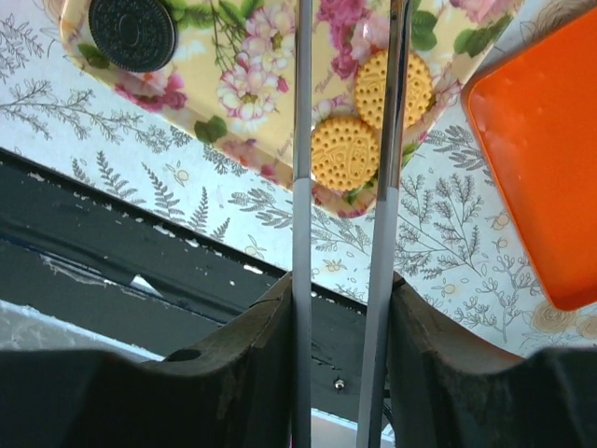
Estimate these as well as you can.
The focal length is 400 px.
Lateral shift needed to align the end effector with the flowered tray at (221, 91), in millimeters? Left 77 millimeters.
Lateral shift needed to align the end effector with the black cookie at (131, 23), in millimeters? Left 120 millimeters.
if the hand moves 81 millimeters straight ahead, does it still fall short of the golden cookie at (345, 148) Yep.
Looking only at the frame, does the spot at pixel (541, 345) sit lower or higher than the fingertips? Lower.
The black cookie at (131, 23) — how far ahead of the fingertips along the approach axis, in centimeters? Approx. 15 centimeters.
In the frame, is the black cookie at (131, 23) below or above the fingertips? Above.
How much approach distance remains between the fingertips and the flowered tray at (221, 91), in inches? Approx. 6 inches.
